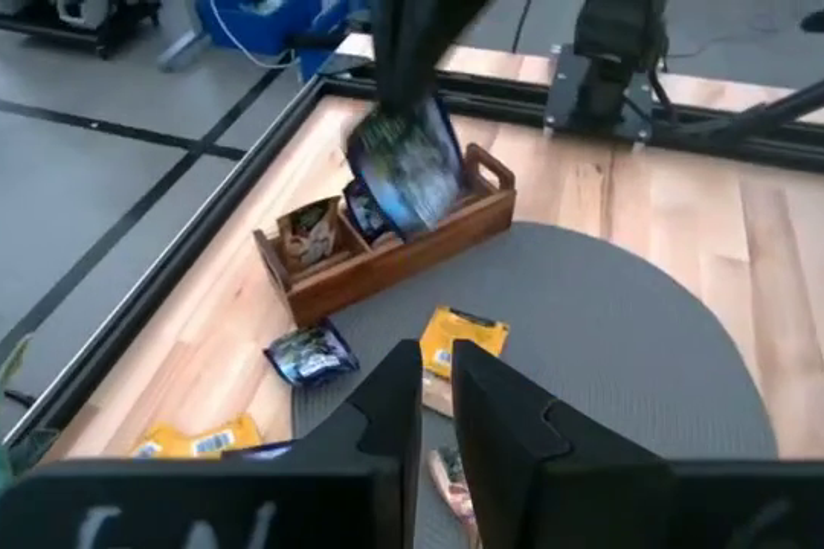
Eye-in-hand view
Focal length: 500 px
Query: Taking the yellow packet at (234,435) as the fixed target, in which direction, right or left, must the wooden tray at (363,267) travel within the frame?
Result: left
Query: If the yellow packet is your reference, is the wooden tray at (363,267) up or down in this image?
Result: up
